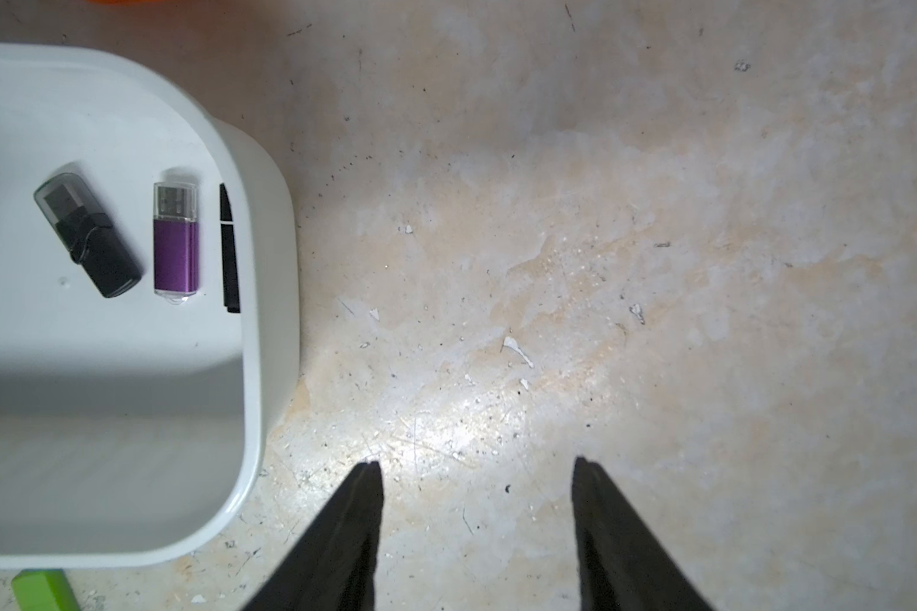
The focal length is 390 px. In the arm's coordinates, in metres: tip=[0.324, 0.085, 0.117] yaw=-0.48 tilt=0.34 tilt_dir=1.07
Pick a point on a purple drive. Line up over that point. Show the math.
Purple drive: at (176, 197)
Where the gripper would land: (462, 341)
Gap right in the picture ≈ -0.133 m
Gap up in the picture ≈ 0.066 m
Picture right, in the arm's axes = (cos(yaw), sin(yaw)) = (cos(-0.48), sin(-0.48)) = (0.887, -0.462)
Picture up, in the arm's axes = (-sin(yaw), cos(yaw)) = (0.462, 0.887)
Move = gap right × picture right + gap up × picture up = -0.133 × (0.887, -0.462) + 0.066 × (0.462, 0.887) = (-0.087, 0.120) m
Target = tip + move = (0.324, 0.085) + (-0.087, 0.120) = (0.237, 0.205) m
Distance to move = √((-0.087)² + 0.120²) = 0.148 m
Lined up to begin with (within 0.02 m)? 0.148 ≥ 0.02, so no
